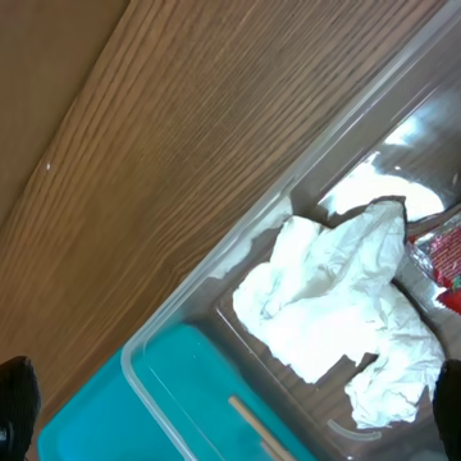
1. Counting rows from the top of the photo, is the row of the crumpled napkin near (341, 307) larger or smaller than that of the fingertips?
smaller
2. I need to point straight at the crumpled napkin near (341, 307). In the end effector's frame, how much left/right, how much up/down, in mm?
65 right, 80 down
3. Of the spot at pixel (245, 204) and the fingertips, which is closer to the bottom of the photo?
the fingertips
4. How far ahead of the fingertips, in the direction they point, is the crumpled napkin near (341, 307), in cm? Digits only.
14.2
